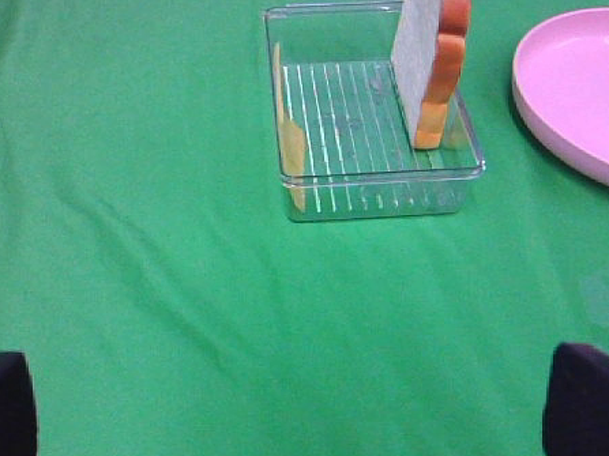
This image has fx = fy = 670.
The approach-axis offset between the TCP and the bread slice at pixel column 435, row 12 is 14 in.
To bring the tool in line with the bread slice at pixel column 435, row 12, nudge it right.
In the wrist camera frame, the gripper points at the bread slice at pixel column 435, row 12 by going up.
